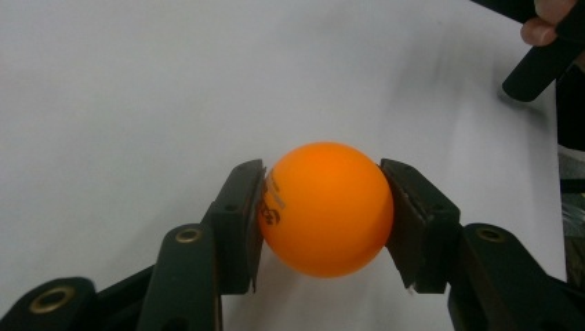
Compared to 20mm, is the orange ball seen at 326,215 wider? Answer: Yes.
